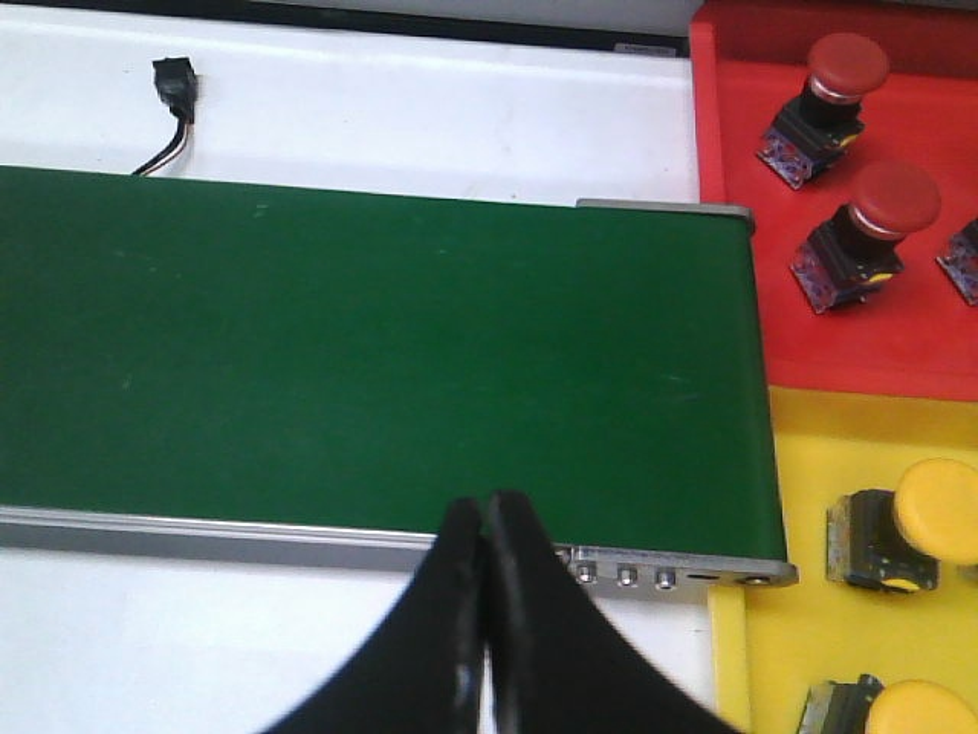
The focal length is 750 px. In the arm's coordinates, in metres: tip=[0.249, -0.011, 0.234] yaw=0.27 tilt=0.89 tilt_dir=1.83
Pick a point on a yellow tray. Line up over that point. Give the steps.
Yellow tray: at (795, 503)
Spot straight below the gripper: (502, 683)
Offset right in the picture ≈ 0.135 m
Offset up in the picture ≈ 0.080 m
Picture right, in the arm's axes = (cos(yaw), sin(yaw)) = (cos(0.27), sin(0.27)) = (0.964, 0.267)
Picture up, in the arm's axes = (-sin(yaw), cos(yaw)) = (-0.267, 0.964)
Move = offset right × picture right + offset up × picture up = 0.135 × (0.964, 0.267) + 0.080 × (-0.267, 0.964) = (0.109, 0.113) m
Goal = tip + move = (0.249, -0.011) + (0.109, 0.113) = (0.358, 0.102) m
Distance to move = √(0.109² + 0.113²) = 0.157 m
Lined up before moving (within 0.02 m)? 0.157 ≥ 0.02, so no
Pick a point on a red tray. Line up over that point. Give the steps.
Red tray: at (777, 337)
Spot straight below the gripper: (502, 683)
Offset right in the picture ≈ 0.143 m
Offset up in the picture ≈ 0.165 m
Picture right, in the arm's axes = (cos(yaw), sin(yaw)) = (cos(0.27), sin(0.27)) = (0.964, 0.267)
Picture up, in the arm's axes = (-sin(yaw), cos(yaw)) = (-0.267, 0.964)
Move = offset right × picture right + offset up × picture up = 0.143 × (0.964, 0.267) + 0.165 × (-0.267, 0.964) = (0.094, 0.197) m
Goal = tip + move = (0.249, -0.011) + (0.094, 0.197) = (0.343, 0.186) m
Distance to move = √(0.094² + 0.197²) = 0.218 m
Lined up before moving (within 0.02 m)? 0.218 ≥ 0.02, so no
